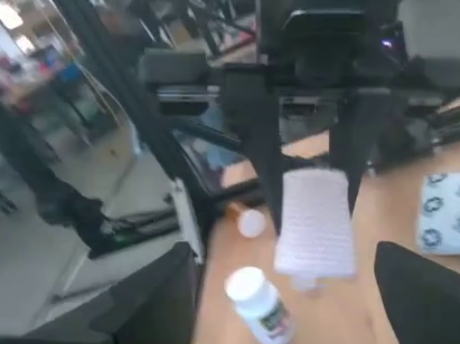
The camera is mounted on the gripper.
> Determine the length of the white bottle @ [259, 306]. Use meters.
0.102 m
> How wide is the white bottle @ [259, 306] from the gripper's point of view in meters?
0.046 m
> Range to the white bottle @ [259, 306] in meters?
0.387 m
